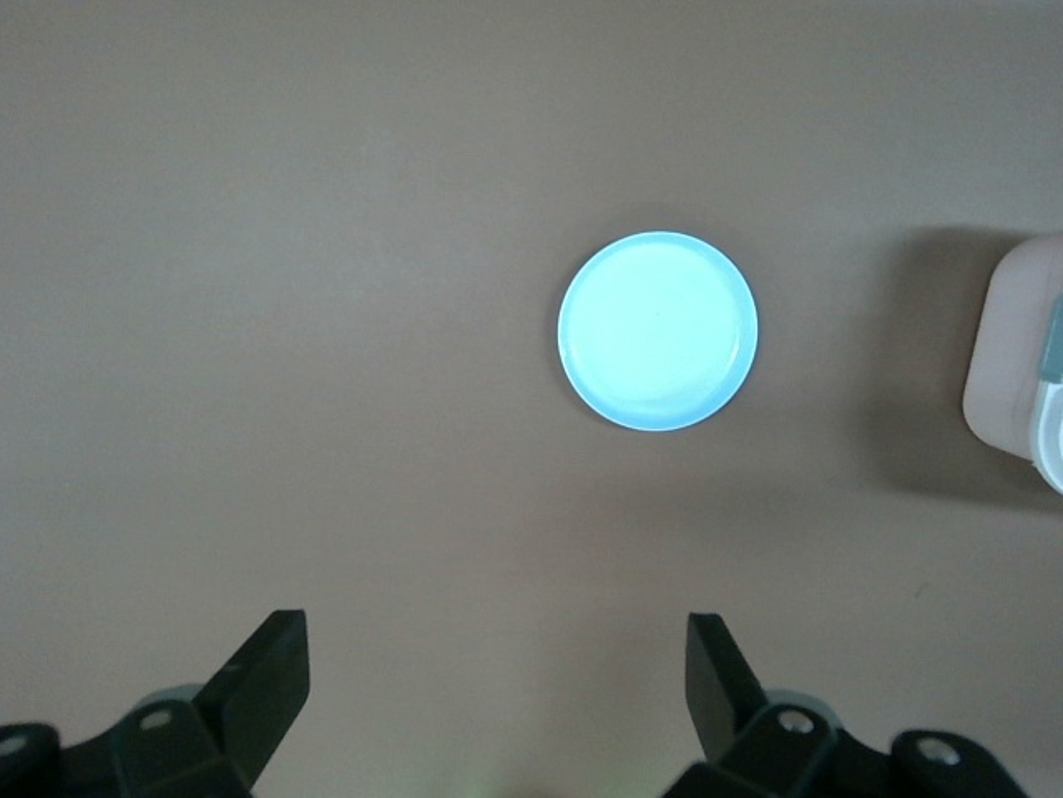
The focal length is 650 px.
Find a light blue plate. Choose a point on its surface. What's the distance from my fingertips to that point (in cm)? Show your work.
Where the fingertips would meet: at (496, 649), depth: about 16.4 cm
Light blue plate: at (658, 311), depth: about 61.5 cm
Ahead = object depth - fingertip depth = 61.5 - 16.4 = 45.1 cm
Right of the fingertips: about 12.6 cm
Down from the fingertips: about -15.2 cm
Straight-line distance = sqrt(ahead^2 + right^2 + down^2) = sqrt(45.1^2 + 12.6^2 + (-15.2)^2) = 49.2 cm
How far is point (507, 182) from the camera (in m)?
0.611
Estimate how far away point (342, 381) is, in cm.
64.5
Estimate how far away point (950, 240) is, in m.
0.601
